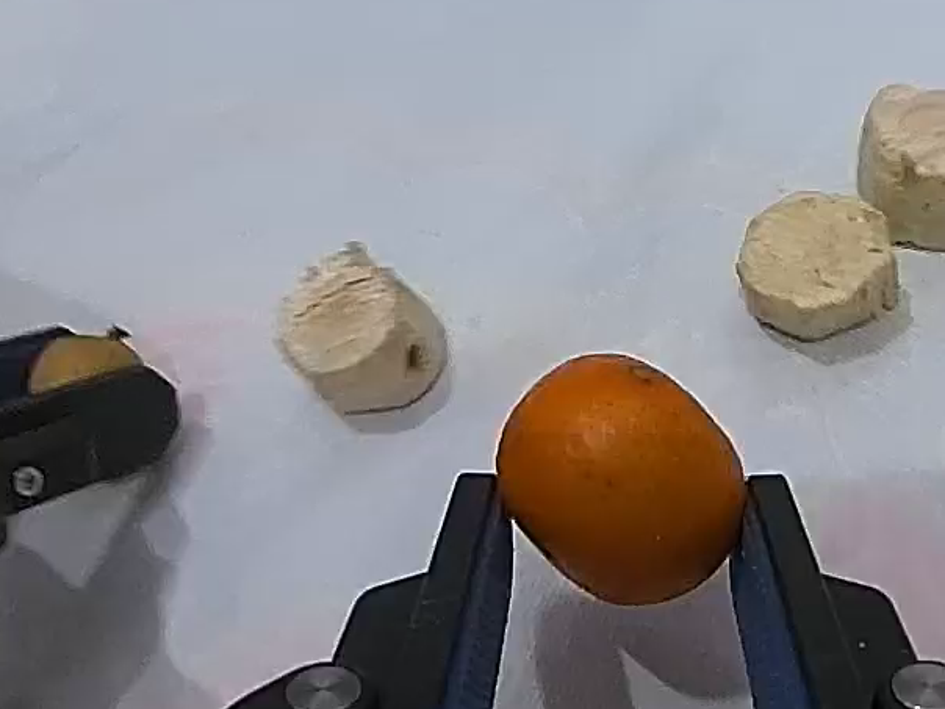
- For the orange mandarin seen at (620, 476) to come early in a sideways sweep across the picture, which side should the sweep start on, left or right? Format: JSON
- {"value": "right"}
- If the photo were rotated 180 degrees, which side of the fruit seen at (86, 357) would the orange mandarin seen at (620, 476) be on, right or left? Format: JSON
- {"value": "left"}
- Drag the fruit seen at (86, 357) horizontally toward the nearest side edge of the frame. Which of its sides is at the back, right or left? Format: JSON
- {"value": "right"}
